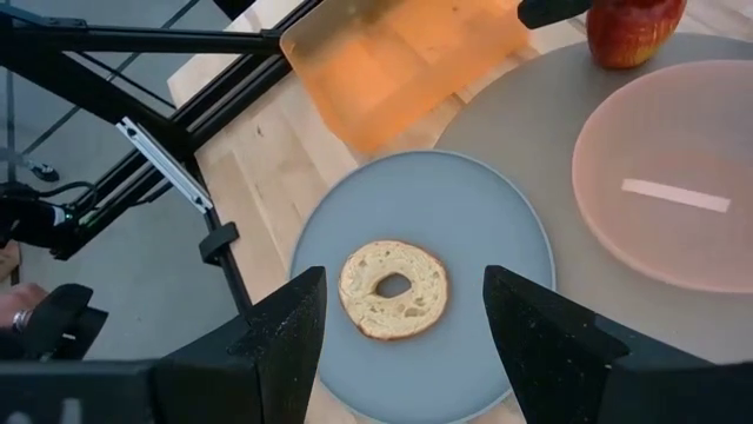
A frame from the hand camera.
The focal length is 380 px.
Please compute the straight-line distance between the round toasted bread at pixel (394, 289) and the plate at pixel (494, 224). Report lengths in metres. 0.114 metres
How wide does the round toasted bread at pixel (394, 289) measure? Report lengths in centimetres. 10.6 centimetres
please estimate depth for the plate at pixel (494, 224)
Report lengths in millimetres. 362 millimetres
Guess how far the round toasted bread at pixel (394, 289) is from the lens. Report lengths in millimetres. 375 millimetres
